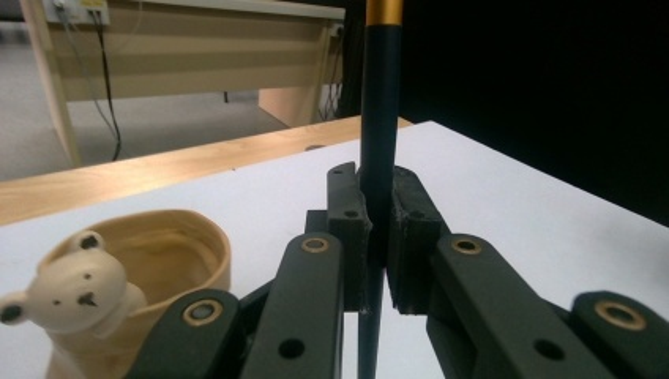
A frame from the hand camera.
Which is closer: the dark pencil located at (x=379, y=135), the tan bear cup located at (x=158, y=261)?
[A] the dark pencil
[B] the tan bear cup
A
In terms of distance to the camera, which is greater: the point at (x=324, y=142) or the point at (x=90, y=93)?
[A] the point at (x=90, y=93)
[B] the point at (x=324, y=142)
A
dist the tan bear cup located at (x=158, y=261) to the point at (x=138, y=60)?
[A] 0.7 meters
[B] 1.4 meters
B
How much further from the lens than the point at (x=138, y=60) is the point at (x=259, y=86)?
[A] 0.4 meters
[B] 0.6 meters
A
